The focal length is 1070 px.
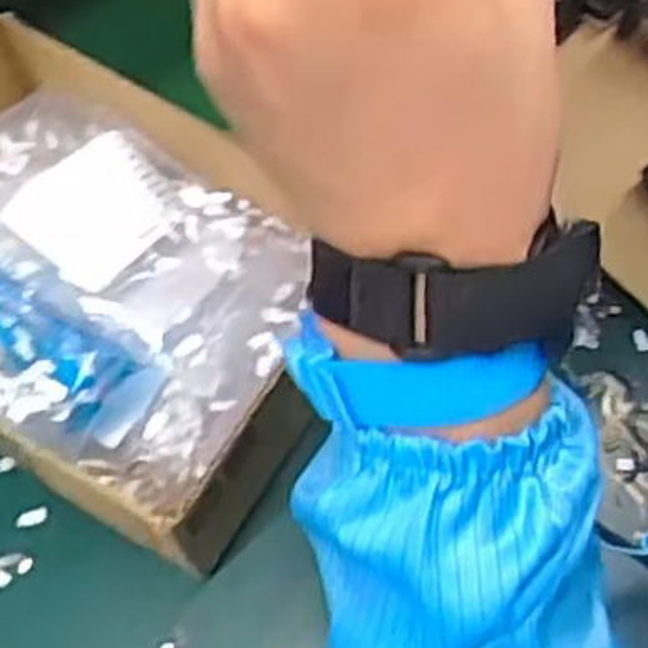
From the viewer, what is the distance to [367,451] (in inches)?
11.28

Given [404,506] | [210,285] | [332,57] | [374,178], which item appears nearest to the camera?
[332,57]

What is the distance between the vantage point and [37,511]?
0.487 meters

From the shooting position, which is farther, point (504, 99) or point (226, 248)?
point (226, 248)

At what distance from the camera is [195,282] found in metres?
0.450

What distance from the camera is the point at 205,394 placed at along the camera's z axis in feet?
1.437

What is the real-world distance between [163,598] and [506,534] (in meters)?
0.231

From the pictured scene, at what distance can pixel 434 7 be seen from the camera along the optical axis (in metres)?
0.221

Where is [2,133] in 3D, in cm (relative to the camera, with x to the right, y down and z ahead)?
(-14.8, -8.8, 50.2)

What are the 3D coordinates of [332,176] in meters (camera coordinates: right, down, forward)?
(0.002, -0.034, 0.247)

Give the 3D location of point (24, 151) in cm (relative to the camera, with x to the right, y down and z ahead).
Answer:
(-13.7, -7.9, 50.0)

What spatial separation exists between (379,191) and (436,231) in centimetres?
1.7

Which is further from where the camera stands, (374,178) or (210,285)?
(210,285)

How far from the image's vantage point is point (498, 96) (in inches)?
9.46

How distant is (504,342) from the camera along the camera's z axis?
10.24 inches

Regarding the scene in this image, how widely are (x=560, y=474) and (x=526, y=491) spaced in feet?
0.048

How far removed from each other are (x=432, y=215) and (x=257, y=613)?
0.876ft

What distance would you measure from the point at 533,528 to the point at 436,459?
0.033 meters

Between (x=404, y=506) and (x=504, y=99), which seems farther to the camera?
(x=404, y=506)

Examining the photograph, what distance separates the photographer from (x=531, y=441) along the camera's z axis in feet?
0.920

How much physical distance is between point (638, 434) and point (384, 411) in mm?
246

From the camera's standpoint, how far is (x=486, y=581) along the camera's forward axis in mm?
282

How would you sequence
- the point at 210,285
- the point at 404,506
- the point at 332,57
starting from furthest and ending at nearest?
the point at 210,285 → the point at 404,506 → the point at 332,57
